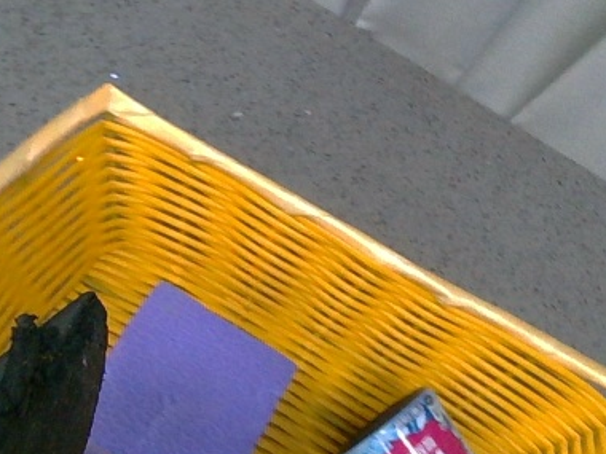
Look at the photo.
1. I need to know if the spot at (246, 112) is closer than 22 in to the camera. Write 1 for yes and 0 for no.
1
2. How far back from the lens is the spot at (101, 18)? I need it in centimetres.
36.4
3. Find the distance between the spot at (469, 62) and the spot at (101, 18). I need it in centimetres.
23.4
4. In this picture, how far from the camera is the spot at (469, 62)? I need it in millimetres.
417
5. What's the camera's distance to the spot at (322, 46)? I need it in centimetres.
41.1
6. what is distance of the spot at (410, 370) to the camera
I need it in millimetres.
297
